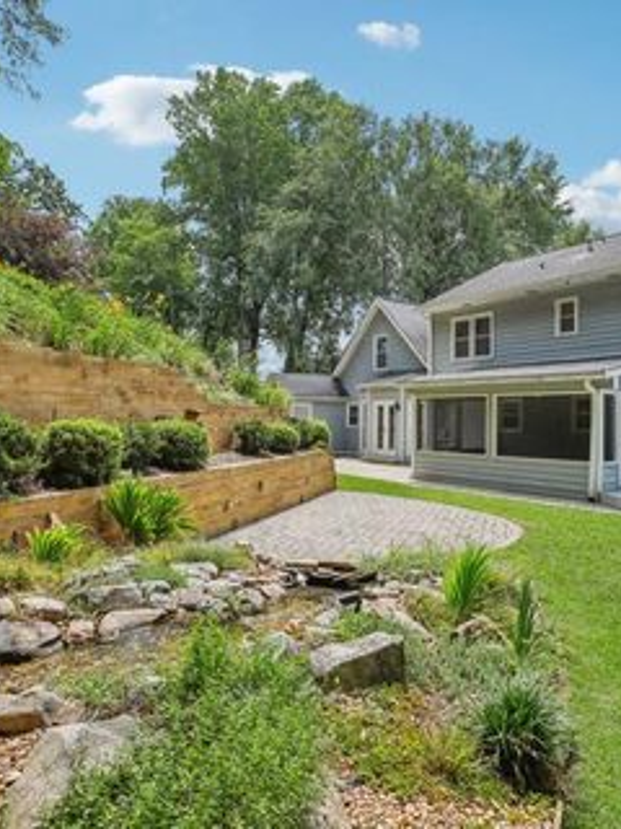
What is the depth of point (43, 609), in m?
3.934
